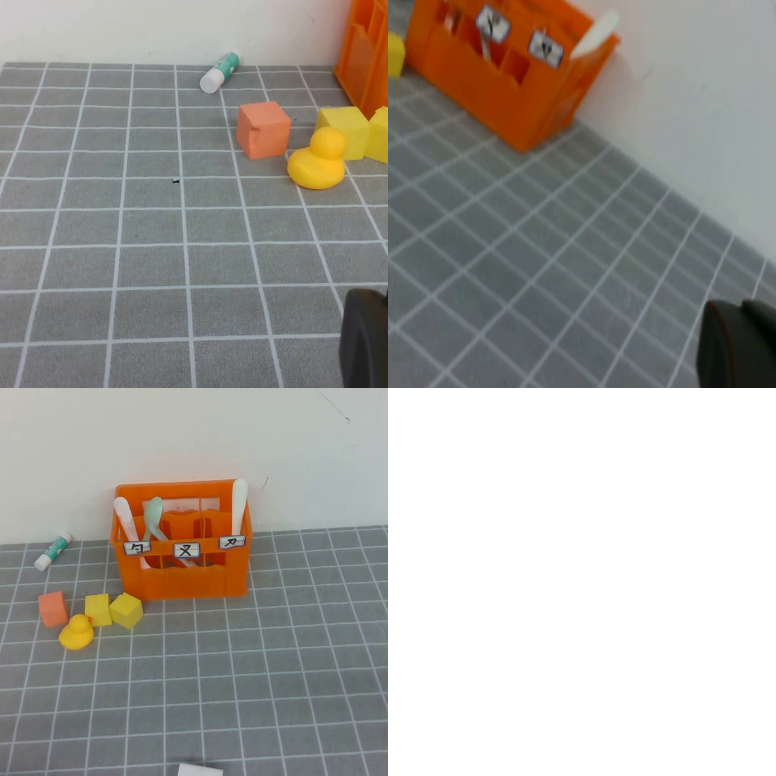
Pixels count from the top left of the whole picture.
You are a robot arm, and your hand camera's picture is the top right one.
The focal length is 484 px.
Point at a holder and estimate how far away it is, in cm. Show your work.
Position in the image: (504, 73)
Endpoints: (423, 75), (596, 75)
Size in the image = 596 - 423 = 173 px
Actual size ≈ 20.4 cm
Depth = focal length × actual size / size in the image = 484 × 20.4 / 173 = 57.1 cm
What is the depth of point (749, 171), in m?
0.58
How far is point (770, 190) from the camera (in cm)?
57.4
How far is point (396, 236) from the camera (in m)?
0.40
